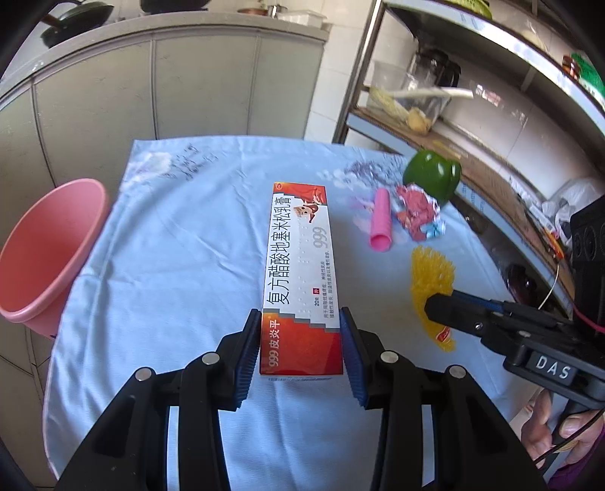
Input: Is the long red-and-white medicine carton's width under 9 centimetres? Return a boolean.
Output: true
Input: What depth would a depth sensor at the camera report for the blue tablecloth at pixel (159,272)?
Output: 17.3 centimetres
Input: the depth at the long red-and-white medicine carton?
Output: 12.8 centimetres
